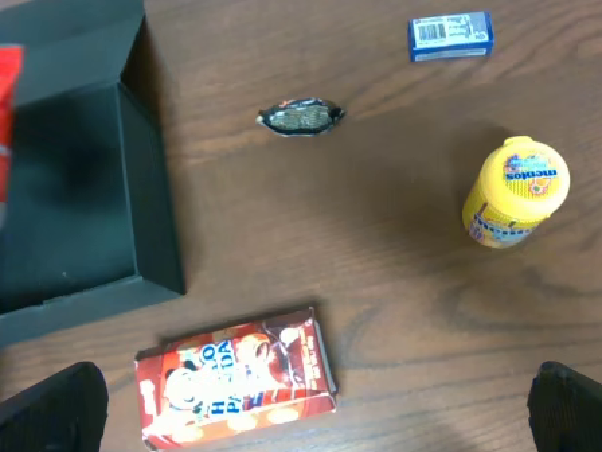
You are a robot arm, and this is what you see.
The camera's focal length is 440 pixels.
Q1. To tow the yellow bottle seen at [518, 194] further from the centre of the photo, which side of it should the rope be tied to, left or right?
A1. right

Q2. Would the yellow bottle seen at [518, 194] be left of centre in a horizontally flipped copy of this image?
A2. yes

